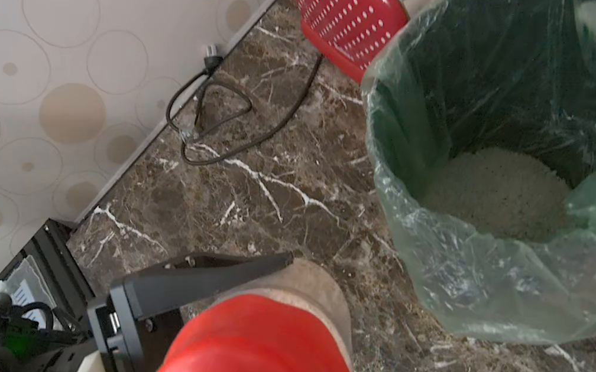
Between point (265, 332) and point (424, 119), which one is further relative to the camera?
point (424, 119)

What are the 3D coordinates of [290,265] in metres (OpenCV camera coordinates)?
(-0.004, 0.040, 0.211)

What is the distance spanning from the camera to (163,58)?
2.418 feet

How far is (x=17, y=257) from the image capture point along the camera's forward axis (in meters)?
0.72

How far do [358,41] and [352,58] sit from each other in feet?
0.17

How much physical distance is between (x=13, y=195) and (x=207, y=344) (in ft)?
2.37

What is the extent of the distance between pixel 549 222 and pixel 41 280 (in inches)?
30.25

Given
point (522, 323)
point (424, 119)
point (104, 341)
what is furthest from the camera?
point (424, 119)

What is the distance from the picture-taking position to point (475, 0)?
309 mm

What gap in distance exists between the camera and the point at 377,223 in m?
0.52

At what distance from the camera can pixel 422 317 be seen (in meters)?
0.46

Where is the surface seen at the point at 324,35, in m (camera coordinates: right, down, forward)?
(0.039, -0.207, 0.605)

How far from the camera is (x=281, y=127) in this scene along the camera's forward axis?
635 millimetres

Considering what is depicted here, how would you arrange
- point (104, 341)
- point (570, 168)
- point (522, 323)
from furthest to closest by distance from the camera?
point (570, 168)
point (522, 323)
point (104, 341)

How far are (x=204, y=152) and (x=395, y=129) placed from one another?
0.42 m

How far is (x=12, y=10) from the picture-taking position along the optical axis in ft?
1.82

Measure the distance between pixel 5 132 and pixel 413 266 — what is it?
0.65m

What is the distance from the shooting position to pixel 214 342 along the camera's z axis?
0.380 feet

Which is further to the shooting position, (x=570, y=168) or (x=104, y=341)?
(x=570, y=168)

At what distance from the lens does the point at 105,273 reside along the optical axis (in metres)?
0.64

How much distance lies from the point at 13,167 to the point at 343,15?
22.36 inches

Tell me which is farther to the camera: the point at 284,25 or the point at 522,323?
the point at 284,25

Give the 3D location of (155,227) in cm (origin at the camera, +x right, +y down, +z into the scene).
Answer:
(-23.3, 6.4, 64.6)
